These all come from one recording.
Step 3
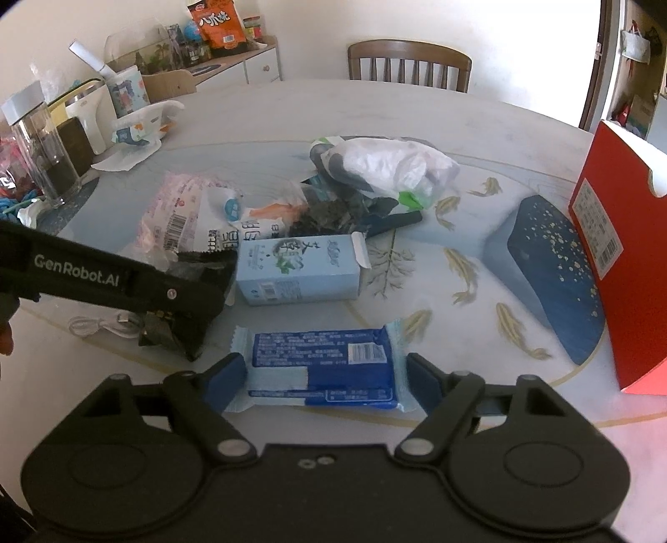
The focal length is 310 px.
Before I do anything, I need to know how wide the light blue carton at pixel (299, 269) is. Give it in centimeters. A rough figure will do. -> 4 cm.
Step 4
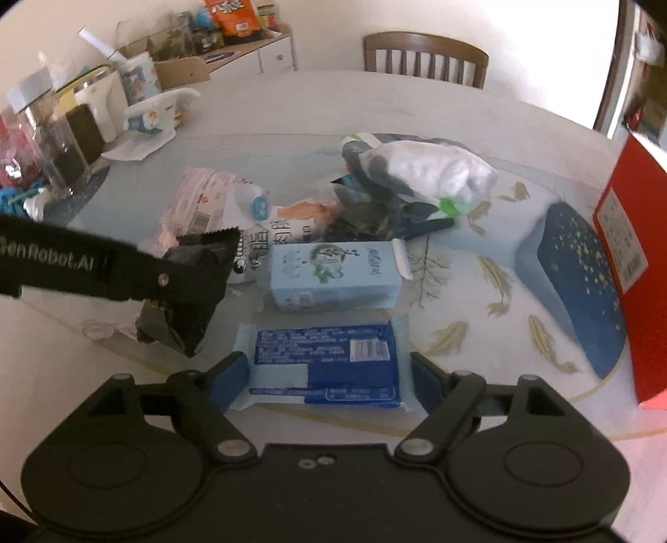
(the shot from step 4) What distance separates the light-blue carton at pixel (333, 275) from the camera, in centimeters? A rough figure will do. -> 16 cm.
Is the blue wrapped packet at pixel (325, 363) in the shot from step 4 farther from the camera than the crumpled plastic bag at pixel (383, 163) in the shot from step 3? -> Nope.
